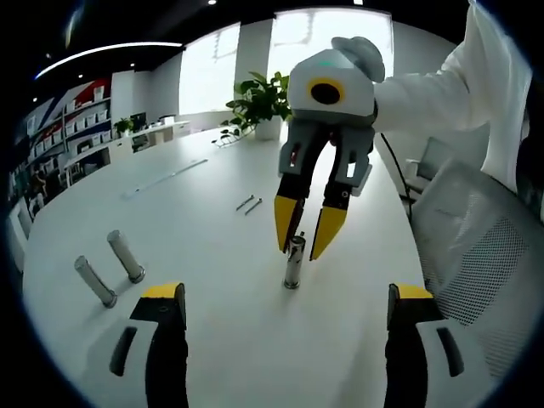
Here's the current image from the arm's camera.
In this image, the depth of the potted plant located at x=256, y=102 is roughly 72.1 centimetres.
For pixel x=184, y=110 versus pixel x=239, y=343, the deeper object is pixel x=184, y=110.
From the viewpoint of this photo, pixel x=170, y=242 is 21.4 centimetres away.
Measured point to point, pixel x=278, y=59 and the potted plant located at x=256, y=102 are 215.3 centimetres apart.
